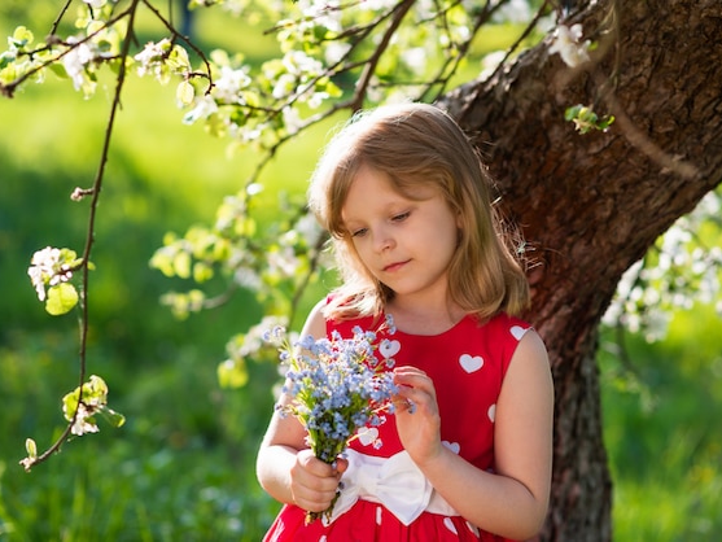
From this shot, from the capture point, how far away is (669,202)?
7.64 ft

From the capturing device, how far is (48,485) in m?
3.55

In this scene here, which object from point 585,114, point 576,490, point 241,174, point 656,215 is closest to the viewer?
point 585,114

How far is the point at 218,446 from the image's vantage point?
463 centimetres

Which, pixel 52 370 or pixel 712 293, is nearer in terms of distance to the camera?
pixel 712 293

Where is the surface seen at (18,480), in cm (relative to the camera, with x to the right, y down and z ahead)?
(-110, 68, 366)

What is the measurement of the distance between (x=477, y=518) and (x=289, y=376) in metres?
0.46

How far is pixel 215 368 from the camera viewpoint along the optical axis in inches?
205

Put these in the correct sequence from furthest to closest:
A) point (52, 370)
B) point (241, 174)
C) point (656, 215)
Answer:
point (241, 174) → point (52, 370) → point (656, 215)

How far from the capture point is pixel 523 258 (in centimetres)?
237

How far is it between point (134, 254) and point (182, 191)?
3.96 feet

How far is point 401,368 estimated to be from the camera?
1886 millimetres

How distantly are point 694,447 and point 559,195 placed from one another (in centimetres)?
275

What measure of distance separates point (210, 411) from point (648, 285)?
2.30 m

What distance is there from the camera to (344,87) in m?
2.66

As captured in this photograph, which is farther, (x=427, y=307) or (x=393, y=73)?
(x=393, y=73)

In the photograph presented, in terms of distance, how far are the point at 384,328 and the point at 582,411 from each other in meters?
0.87

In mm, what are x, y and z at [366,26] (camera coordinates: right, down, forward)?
(11, -538, 2500)

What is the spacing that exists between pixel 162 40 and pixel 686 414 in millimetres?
3749

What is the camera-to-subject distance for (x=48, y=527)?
3.36m

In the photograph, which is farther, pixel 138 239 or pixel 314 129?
pixel 314 129

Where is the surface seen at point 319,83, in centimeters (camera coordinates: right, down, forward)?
(-9, -41, 249)

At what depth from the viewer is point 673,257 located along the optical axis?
314 cm
